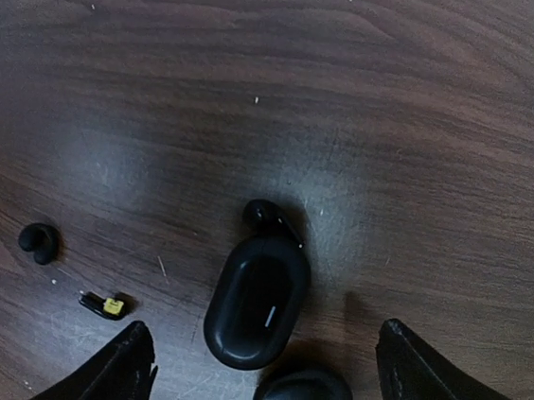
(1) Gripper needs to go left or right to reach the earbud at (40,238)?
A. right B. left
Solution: B. left
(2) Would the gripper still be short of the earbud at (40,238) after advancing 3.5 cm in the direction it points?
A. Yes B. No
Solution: A. Yes
